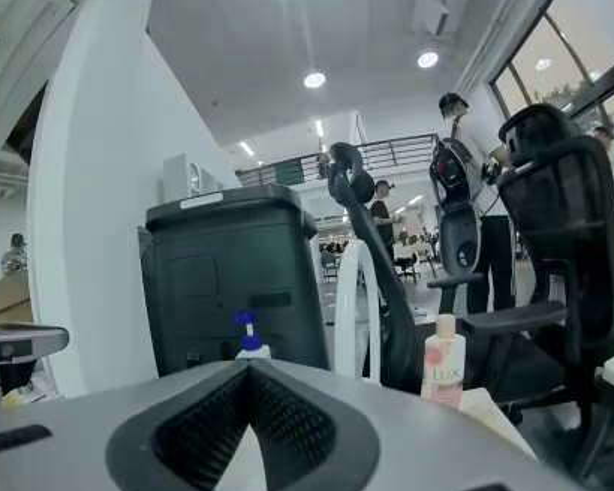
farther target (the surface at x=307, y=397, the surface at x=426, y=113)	The surface at x=426, y=113
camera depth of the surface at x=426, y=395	0.34 m
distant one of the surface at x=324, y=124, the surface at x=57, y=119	The surface at x=324, y=124
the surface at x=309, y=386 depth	0.08 m
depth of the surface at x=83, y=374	0.31 m
